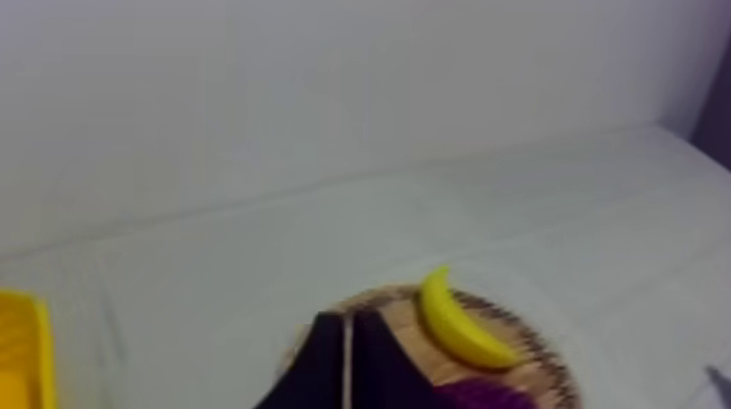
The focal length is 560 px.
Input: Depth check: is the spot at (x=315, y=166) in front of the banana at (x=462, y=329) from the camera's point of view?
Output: No.
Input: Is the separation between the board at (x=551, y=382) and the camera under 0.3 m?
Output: No.
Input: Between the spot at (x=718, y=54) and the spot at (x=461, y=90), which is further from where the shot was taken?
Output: The farther one is the spot at (x=718, y=54).
